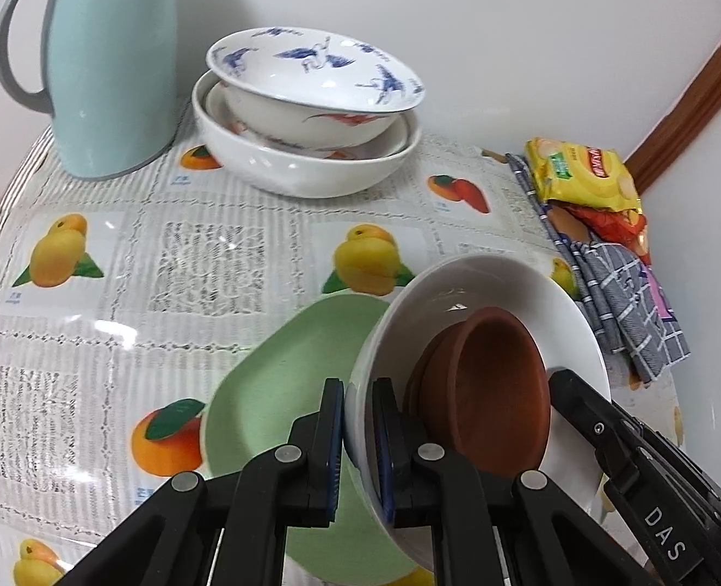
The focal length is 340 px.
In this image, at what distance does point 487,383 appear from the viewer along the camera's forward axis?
124mm

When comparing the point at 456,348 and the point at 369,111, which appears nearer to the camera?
the point at 456,348

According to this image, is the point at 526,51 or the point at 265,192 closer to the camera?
the point at 265,192

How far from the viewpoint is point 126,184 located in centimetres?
22.3

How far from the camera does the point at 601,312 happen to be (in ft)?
1.046

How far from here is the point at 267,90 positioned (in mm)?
276

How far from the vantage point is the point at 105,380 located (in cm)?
15.4

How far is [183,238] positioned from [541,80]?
492 mm

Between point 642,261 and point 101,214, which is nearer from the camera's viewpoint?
point 101,214

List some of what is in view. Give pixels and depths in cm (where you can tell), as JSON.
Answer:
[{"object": "white bowl", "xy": [476, 295], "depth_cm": 13.2}, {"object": "jug", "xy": [106, 61]}, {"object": "oval plate", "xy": [275, 392], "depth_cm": 17.2}]

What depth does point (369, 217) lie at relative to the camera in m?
0.281

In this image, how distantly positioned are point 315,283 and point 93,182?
0.222 m

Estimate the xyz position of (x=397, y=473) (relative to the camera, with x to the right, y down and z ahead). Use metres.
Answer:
(0.009, 0.042, 0.070)

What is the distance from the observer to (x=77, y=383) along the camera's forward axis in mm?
144

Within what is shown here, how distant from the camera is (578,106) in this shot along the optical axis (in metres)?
0.398

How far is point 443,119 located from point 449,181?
0.124 metres

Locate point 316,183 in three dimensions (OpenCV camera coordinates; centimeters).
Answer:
(-3.0, -7.7, 22.5)

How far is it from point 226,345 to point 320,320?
64mm
